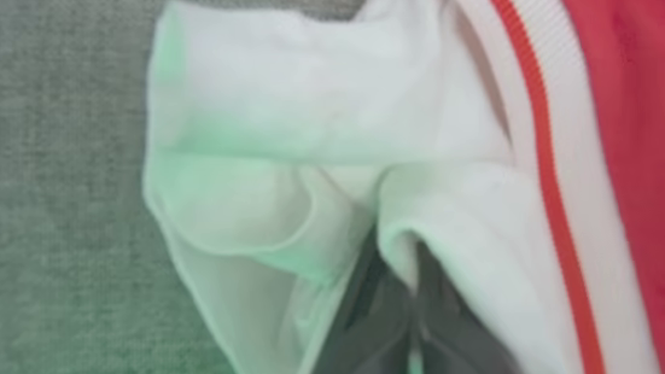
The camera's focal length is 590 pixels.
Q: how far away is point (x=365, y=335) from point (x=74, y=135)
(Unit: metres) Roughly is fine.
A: 0.06 m
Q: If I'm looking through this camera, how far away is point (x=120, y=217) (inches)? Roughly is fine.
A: 4 in
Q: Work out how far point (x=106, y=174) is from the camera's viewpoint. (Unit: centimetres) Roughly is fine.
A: 10 cm
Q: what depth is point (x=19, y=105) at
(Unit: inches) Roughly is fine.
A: 4 in
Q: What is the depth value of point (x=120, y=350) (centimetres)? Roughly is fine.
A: 9 cm
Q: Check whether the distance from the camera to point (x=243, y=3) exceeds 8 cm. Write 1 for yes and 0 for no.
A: 1
